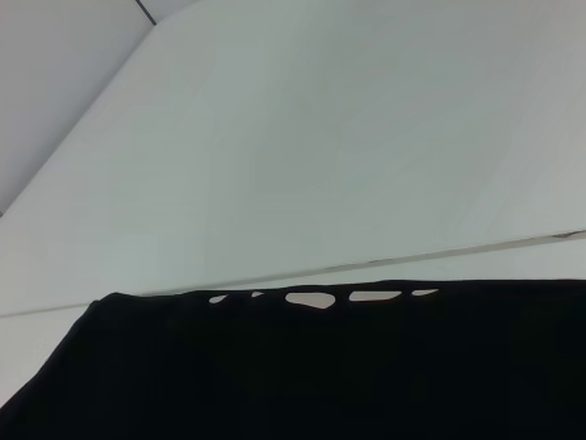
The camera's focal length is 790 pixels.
pixel (456, 209) depth from viewpoint: 47.4 cm
pixel (268, 170) camera range: 64.6 cm
distance from camera to pixel (388, 133): 58.3 cm
pixel (476, 367) or pixel (245, 200) farther away: pixel (245, 200)
pixel (453, 50) vs pixel (11, 272) farther: pixel (11, 272)
true distance pixel (476, 367) to pixel (388, 133): 24.7 cm
pixel (268, 170) to pixel (245, 200) straight line: 3.4 cm
